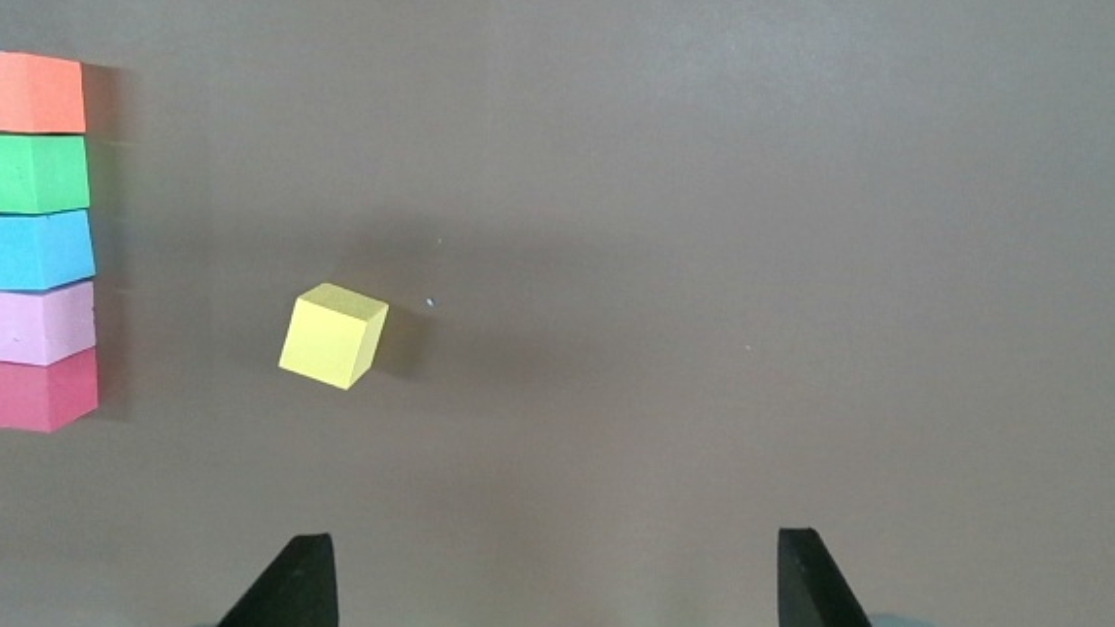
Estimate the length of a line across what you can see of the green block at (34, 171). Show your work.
Real span ≈ 6.0 cm
Endpoints: (34, 136), (34, 212)
Span in pixels = 212 - 136 = 76 px
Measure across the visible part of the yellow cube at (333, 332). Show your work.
Real span ≈ 7.7 cm
Endpoints: (318, 380), (347, 291)
Span in pixels = √((347 - 318)² + (380 - 291)²) = 94 px
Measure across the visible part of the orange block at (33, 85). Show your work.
Real span ≈ 6.0 cm
Endpoints: (33, 55), (33, 132)
Span in pixels = 132 - 55 = 77 px
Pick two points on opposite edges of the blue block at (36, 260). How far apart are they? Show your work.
Real span ≈ 6.0 cm
Endpoints: (34, 217), (38, 290)
Span in pixels = √((38 - 34)² + (290 - 217)²) = 73 px
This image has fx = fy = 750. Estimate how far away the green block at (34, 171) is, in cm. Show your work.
Distance = focal length × real span / span in pixels = 750 × 6.0 / 76 = 59.2 cm
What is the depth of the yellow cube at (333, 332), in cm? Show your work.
Distance = focal length × real span / span in pixels = 750 × 7.7 / 94 = 61.4 cm
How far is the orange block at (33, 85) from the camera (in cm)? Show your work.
Distance = focal length × real span / span in pixels = 750 × 6.0 / 77 = 58.4 cm
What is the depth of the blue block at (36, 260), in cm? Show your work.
Distance = focal length × real span / span in pixels = 750 × 6.0 / 73 = 61.6 cm
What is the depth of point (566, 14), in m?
0.607
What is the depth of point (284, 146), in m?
0.636
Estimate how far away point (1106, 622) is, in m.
0.696
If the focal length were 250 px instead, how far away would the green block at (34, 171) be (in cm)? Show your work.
Distance = focal length × real span / span in pixels = 250 × 6.0 / 76 = 19.7 cm
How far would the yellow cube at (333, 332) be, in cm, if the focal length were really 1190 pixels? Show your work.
Distance = focal length × real span / span in pixels = 1190 × 7.7 / 94 = 97.5 cm
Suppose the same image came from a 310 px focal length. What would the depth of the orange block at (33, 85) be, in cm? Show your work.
Distance = focal length × real span / span in pixels = 310 × 6.0 / 77 = 24.2 cm
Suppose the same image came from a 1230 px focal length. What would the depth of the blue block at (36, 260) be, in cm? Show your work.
Distance = focal length × real span / span in pixels = 1230 × 6.0 / 73 = 101.1 cm
